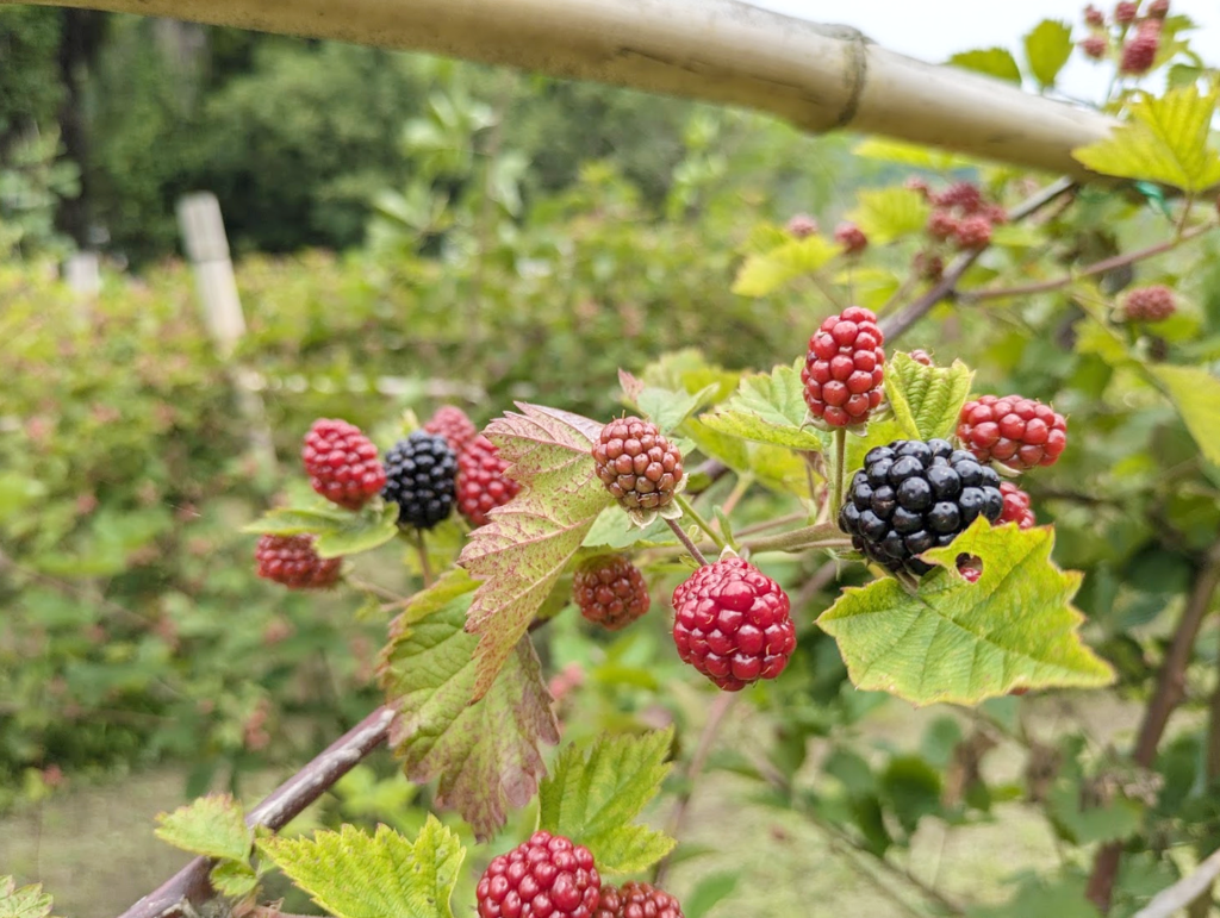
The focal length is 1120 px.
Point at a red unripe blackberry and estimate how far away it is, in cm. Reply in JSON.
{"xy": [733, 624], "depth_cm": 16.7}
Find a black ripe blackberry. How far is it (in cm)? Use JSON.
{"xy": [916, 501], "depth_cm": 16.1}
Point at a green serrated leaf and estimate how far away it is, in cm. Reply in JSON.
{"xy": [969, 624], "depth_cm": 16.1}
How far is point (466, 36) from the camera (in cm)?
19.9
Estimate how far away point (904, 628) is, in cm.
16.7
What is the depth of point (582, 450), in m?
0.186
